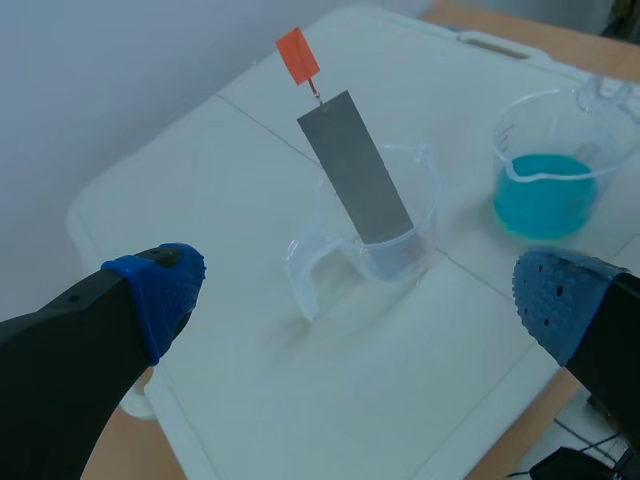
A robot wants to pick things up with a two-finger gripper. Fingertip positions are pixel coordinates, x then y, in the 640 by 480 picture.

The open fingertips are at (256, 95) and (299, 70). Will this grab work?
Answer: No

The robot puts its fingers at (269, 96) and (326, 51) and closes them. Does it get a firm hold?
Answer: Yes

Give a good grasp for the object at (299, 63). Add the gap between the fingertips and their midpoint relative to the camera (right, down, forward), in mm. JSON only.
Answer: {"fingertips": [[279, 87], [324, 61]], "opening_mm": 41, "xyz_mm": [-16, -133, 299]}

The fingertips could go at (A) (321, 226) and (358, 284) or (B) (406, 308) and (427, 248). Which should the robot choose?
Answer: A

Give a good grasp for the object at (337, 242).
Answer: [[352, 286], [379, 229]]

